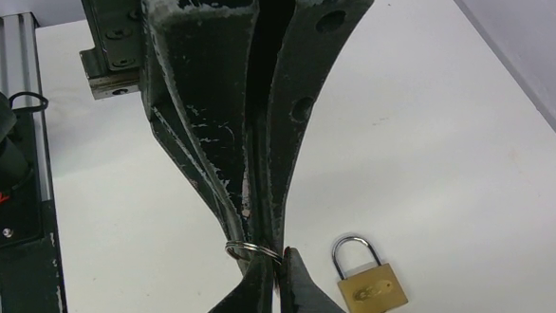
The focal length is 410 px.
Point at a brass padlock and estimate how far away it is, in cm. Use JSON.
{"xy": [372, 291], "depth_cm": 46.6}
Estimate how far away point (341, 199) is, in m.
0.535
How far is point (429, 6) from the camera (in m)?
0.720
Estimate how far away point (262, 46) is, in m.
0.104
